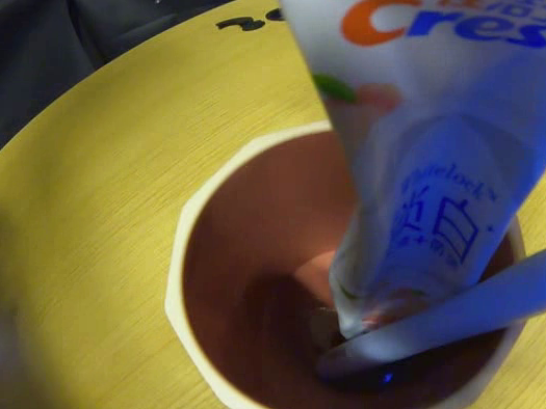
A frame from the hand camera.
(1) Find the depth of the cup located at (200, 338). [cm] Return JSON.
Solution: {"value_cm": 6.6}
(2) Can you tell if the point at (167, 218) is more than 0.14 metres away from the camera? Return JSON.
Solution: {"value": true}
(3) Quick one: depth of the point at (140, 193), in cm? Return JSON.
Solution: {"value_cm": 23.4}
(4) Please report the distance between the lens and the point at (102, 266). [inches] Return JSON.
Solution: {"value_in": 8.2}
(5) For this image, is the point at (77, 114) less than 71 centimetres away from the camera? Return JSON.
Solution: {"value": true}
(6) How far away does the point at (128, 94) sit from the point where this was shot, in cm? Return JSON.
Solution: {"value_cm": 32.2}
